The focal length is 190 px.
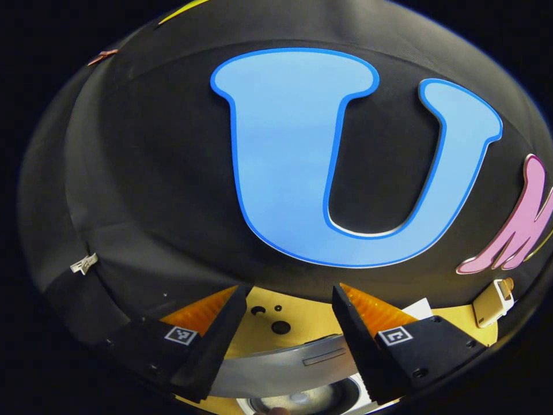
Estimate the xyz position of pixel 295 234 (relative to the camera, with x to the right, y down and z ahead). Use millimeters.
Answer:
(26, 42, 253)

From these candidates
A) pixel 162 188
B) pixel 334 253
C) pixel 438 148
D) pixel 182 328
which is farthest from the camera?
pixel 162 188

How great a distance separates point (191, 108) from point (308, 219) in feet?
0.744

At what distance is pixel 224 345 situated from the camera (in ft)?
0.274

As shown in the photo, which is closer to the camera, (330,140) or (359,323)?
(359,323)

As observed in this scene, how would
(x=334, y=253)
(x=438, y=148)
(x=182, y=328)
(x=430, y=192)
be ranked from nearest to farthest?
(x=182, y=328) < (x=438, y=148) < (x=430, y=192) < (x=334, y=253)

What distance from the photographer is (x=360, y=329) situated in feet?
0.249

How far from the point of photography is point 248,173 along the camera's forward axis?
0.221 meters

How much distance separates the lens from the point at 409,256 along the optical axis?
22.1 cm

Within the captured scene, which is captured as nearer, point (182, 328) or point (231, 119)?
point (182, 328)

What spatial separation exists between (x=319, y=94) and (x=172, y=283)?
2.001ft

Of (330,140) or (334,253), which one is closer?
(330,140)

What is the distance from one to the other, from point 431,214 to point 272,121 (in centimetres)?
23.6

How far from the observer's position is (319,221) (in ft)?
0.763

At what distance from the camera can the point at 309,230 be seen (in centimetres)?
24.4

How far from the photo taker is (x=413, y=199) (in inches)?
7.07

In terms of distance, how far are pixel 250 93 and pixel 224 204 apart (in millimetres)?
175

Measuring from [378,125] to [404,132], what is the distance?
3.0cm

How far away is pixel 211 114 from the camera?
0.613 ft

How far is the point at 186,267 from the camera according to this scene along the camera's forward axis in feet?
1.401

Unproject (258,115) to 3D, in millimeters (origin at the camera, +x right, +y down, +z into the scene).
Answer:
(-21, -112, 175)

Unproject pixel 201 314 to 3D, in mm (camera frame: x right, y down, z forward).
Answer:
(-52, 81, 98)

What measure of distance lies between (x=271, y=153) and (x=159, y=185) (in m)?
0.221
